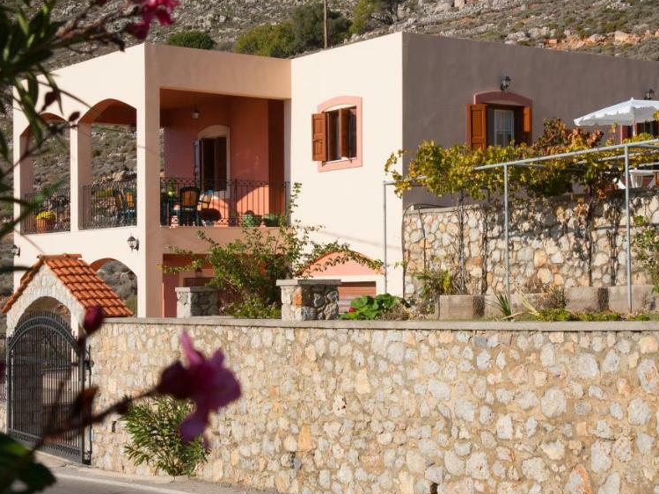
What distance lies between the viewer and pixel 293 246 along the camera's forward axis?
2221 centimetres

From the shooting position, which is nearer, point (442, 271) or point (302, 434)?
point (302, 434)

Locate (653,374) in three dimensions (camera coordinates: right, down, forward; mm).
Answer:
(2869, 1127, 10415)

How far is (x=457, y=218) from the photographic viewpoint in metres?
19.9

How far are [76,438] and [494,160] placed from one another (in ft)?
27.2

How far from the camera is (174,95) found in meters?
26.7

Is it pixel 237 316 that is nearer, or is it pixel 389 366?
pixel 389 366

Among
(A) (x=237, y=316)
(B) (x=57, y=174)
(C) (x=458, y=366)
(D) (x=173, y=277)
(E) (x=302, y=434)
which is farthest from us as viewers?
(B) (x=57, y=174)

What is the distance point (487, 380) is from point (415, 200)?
9461 millimetres

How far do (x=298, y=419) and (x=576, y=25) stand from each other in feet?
133

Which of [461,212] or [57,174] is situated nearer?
[461,212]

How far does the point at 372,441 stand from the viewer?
13.8 metres

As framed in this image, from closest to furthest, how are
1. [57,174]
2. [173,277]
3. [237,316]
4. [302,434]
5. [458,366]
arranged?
1. [458,366]
2. [302,434]
3. [237,316]
4. [173,277]
5. [57,174]

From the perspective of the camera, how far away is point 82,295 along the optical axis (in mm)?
20413

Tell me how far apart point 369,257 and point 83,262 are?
5411mm

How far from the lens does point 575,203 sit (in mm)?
18008

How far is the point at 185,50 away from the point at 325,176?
368cm

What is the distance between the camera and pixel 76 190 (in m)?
24.9

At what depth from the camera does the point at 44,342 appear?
2118cm

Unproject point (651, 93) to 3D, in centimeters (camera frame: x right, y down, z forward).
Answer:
(689, -329, 2513)

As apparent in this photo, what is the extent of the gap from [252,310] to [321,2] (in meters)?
54.3

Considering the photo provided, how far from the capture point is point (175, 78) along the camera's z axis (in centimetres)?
2334

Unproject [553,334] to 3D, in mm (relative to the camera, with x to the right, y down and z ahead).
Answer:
(2182, 852, 11463)
